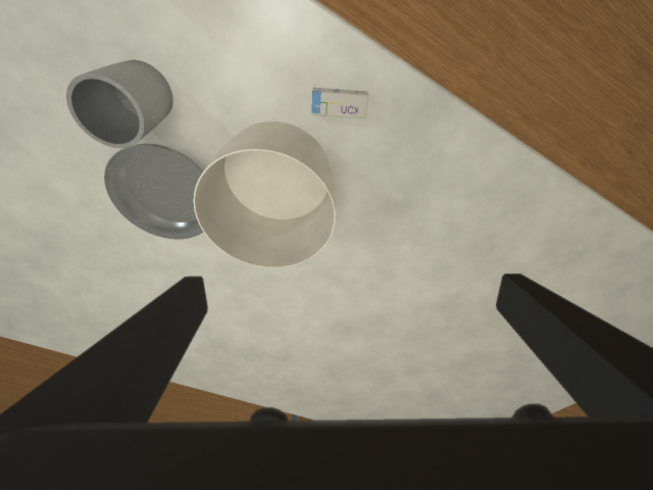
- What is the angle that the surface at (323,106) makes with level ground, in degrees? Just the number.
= 0
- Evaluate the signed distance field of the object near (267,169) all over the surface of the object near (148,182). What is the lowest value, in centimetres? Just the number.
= 0.8
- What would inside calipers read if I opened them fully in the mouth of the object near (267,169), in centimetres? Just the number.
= 13.9
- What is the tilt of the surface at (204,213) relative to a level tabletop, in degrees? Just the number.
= 89
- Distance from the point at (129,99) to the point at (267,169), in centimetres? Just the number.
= 15.8
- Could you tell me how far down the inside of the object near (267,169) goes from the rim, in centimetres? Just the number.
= 8.8
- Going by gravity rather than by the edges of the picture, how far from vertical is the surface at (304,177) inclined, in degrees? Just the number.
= 90
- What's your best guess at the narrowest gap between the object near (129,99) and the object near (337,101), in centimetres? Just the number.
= 14.7
